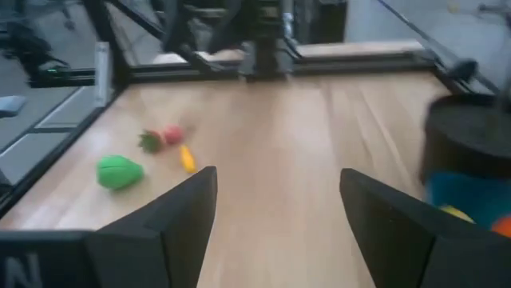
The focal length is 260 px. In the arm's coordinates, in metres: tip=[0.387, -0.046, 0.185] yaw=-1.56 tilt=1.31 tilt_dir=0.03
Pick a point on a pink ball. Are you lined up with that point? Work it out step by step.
Pink ball: pixel (172, 133)
Where the gripper would land if lowered straight down: below the picture
Error right in the picture ≈ -0.166 m
Error up in the picture ≈ 0.295 m
Picture right, in the arm's axes = (cos(yaw), sin(yaw)) = (cos(-1.56), sin(-1.56)) = (0.011, -1.000)
Picture up, in the arm's axes = (-sin(yaw), cos(yaw)) = (1.000, 0.011)
Move = error right · picture right + error up · picture up = -0.166 · (0.011, -1.000) + 0.295 · (1.000, 0.011) = (0.293, 0.169) m
Goal = tip + move = (0.387, -0.046) + (0.293, 0.169) = (0.680, 0.123) m
Distance to move = √(0.293² + 0.169²) = 0.338 m
Lined up (within 0.02 m)? 0.338 ≥ 0.02, so no
